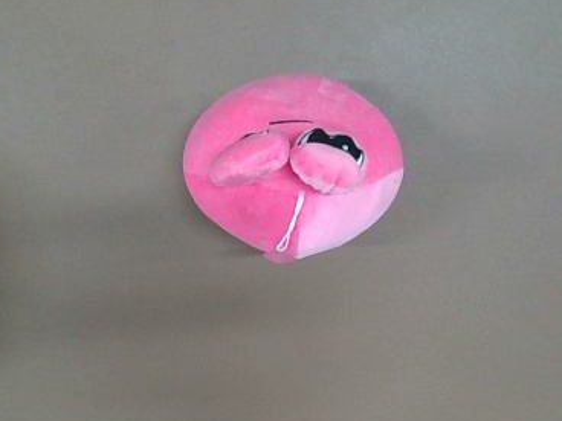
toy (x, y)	x=295, y=168
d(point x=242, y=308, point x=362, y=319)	12.9 centimetres
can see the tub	no
